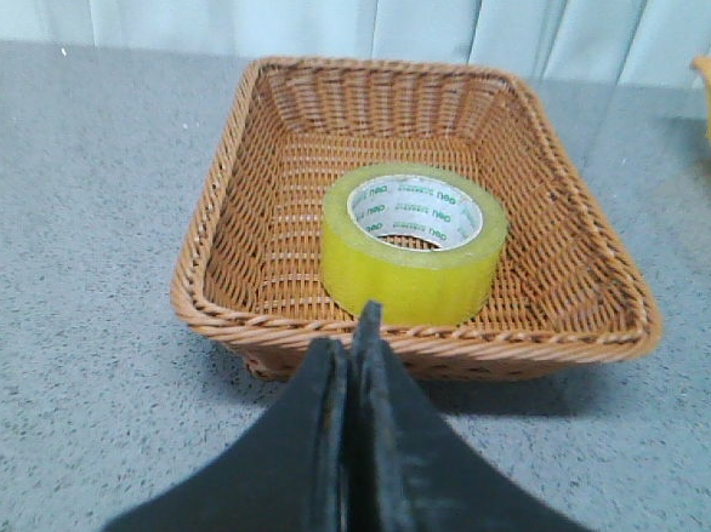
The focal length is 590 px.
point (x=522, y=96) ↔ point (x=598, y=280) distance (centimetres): 21.5
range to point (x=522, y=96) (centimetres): 49.0
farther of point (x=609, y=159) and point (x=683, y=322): point (x=609, y=159)
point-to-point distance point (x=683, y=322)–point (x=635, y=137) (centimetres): 28.4
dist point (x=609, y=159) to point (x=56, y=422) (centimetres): 50.5
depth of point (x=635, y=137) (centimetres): 60.8
